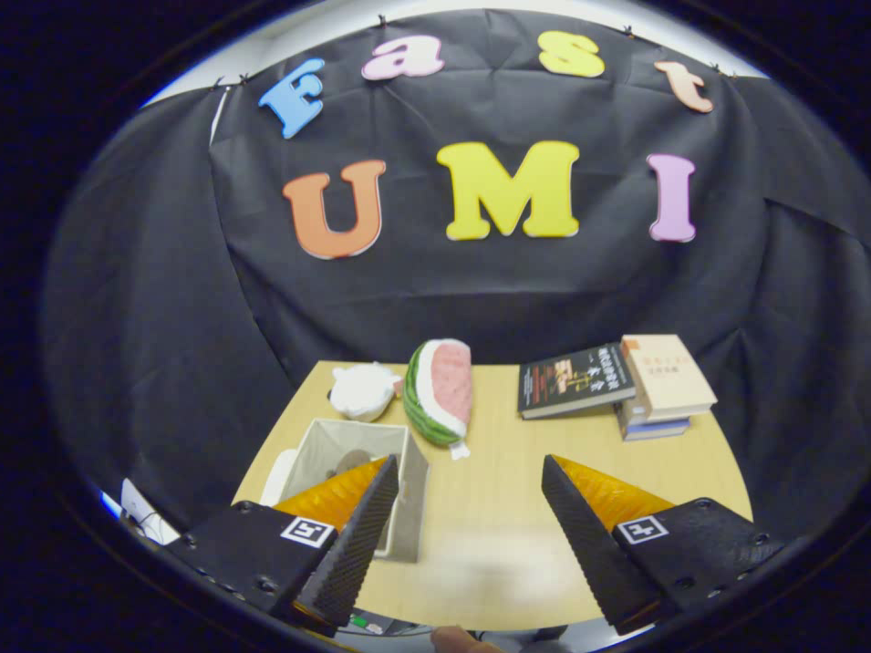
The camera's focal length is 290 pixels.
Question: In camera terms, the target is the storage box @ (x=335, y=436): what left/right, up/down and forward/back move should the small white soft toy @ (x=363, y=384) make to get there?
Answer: Left 0.005 m, down 0.091 m and back 0.162 m

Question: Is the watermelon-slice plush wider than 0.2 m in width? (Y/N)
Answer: N

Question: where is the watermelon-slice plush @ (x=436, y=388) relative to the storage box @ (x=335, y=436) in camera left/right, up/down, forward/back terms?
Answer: Right 0.191 m, up 0.098 m and forward 0.106 m

